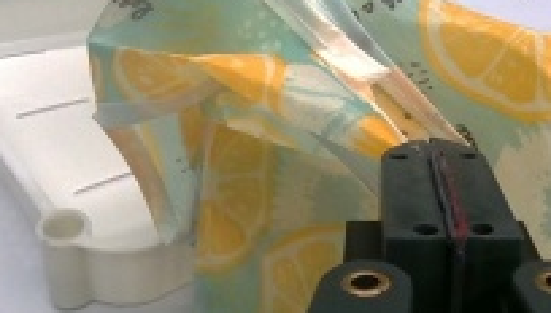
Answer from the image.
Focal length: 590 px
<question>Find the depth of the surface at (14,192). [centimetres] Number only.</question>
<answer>25.7</answer>
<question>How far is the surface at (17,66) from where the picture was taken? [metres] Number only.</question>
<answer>0.344</answer>
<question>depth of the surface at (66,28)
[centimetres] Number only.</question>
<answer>36.9</answer>
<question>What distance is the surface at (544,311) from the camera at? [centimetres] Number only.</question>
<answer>6.2</answer>
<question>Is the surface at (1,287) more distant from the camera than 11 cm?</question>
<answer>Yes</answer>
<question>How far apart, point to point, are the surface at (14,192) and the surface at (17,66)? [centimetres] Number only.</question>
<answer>11.3</answer>
